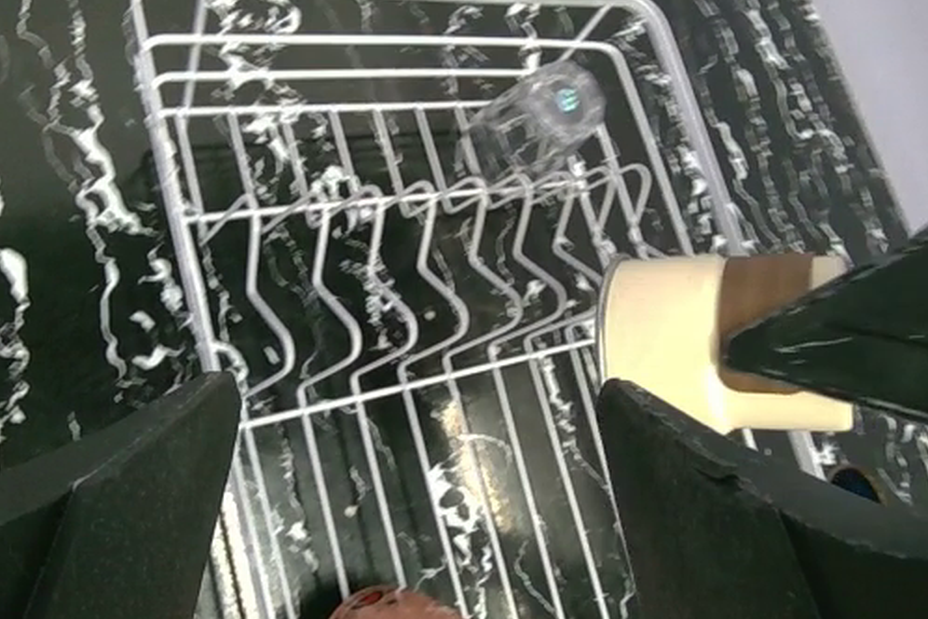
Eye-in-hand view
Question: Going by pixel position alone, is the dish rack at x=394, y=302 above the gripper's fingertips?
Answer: Yes.

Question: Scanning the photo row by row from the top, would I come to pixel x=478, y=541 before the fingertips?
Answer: No.

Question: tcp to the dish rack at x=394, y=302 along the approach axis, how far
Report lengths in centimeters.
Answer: Still 20.4 centimeters.

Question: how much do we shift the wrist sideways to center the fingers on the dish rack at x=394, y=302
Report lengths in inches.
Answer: It comes to 0.8 inches left.

